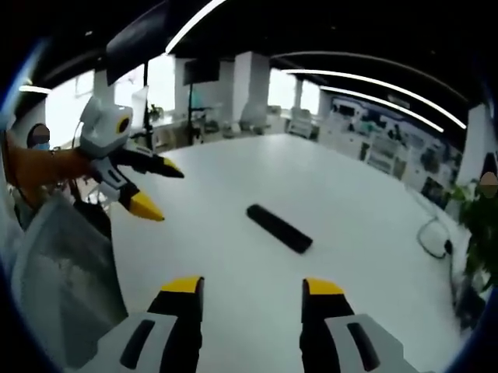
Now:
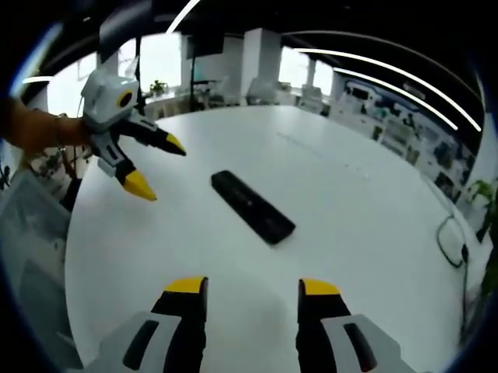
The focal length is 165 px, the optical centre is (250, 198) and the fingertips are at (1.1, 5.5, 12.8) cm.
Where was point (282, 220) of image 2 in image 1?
[297, 234]
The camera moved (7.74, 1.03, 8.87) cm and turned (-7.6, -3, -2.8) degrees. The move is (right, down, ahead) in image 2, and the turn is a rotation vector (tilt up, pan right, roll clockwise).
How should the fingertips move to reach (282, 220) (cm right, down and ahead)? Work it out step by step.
Match in image 1: (297, 234)
Lens distortion: too large to triangulate
Depth by eye ~ 19.7 cm
Right of the camera = (x - centre x) * depth / focal length = (282 - 250) * 19.7 / 165 = 3.8 cm
Down from the camera = (y - centre y) * depth / focal length = (220 - 198) * 19.7 / 165 = 2.6 cm
Offset = (right, down, depth) - fingertips = (3.8, 2.6, 19.7) - (1.1, 5.5, 12.8) = (2.7, -2.9, 6.9) cm
Between the fingers? no
